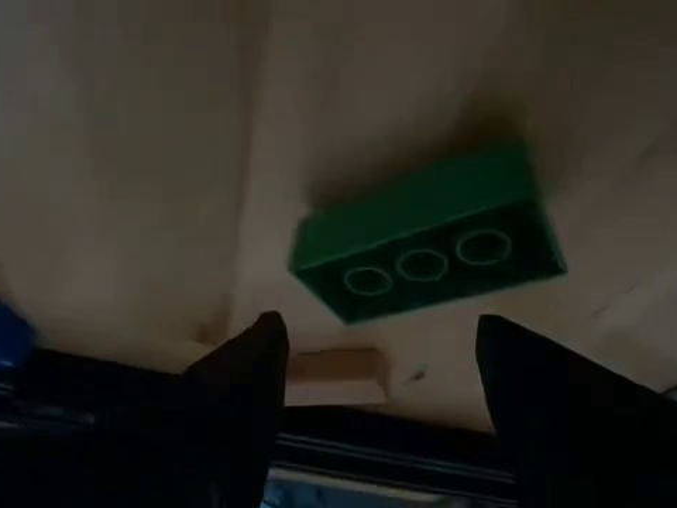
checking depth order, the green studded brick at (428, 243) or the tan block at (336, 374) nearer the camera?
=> The green studded brick is nearer.
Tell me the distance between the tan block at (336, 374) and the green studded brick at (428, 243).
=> Estimated: 0.107 m.
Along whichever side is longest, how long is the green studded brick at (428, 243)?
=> My estimate is 0.063 m.
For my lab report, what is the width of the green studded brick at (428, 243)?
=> About 0.036 m across.
